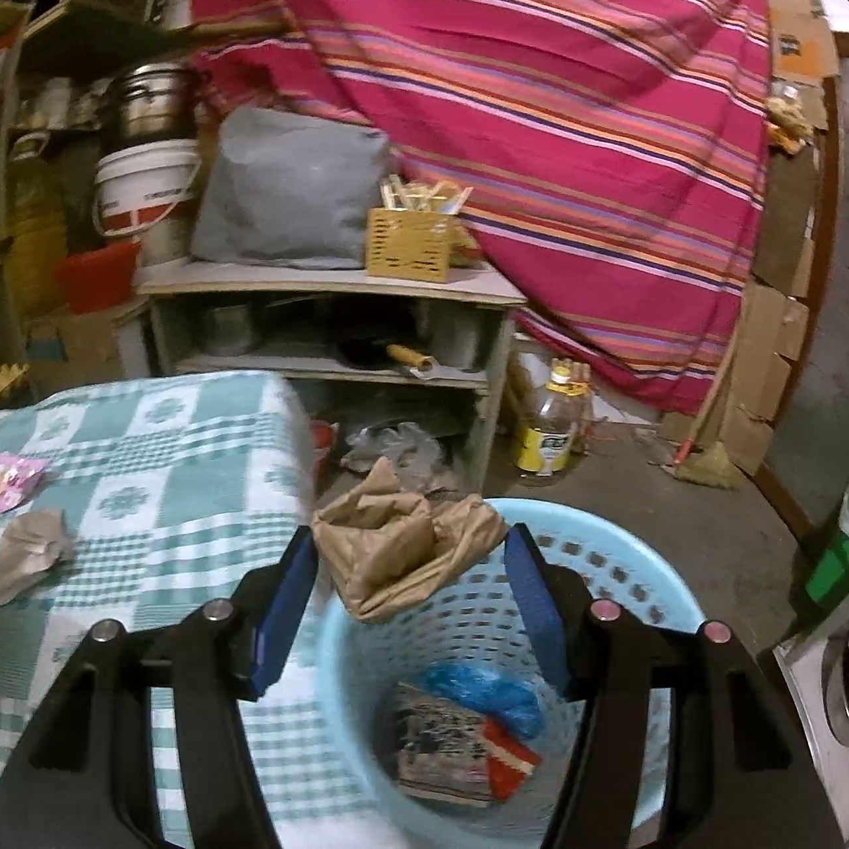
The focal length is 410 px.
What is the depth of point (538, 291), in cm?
103.1
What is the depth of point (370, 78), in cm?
73.7
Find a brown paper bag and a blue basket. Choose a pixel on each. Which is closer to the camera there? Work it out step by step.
Brown paper bag: at (391, 546), depth ≈ 10.1 cm
Blue basket: at (472, 621), depth ≈ 34.9 cm
Compare the depths: 10.1 < 34.9
Closer to the camera: brown paper bag
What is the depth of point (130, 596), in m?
0.21
